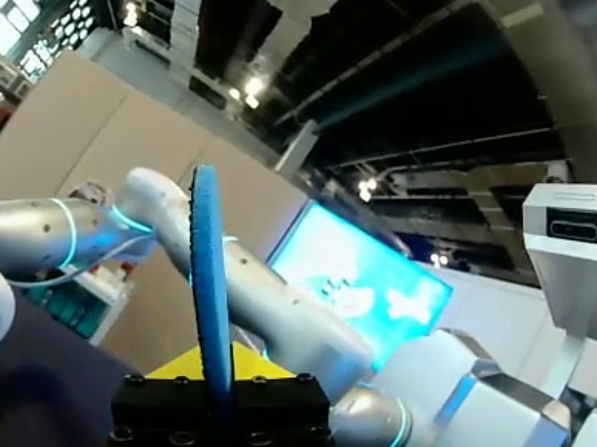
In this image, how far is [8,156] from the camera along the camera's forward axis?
171.9 cm

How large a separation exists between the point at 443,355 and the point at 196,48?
7392 millimetres

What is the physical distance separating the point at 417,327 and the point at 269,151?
6644 millimetres

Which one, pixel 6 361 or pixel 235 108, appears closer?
pixel 6 361

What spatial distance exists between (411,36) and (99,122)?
4332mm

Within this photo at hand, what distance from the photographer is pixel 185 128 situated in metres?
2.153

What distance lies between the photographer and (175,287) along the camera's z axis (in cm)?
203.0

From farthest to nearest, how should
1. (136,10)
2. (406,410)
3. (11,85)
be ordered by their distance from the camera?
(136,10) > (11,85) > (406,410)

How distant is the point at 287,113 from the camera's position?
23.382 feet

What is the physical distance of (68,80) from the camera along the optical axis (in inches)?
74.85

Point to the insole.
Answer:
(209, 305)

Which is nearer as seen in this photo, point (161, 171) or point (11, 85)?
point (161, 171)

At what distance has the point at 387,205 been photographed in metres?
8.137

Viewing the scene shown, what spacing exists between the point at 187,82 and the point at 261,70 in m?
2.232

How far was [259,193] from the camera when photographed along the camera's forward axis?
222.2 centimetres

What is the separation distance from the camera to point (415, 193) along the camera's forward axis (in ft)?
23.705

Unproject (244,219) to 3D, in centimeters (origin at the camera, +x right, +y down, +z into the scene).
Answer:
(-36.3, -2.6, 218.3)

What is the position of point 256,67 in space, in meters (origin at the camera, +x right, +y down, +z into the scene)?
(-0.724, -3.171, 6.053)
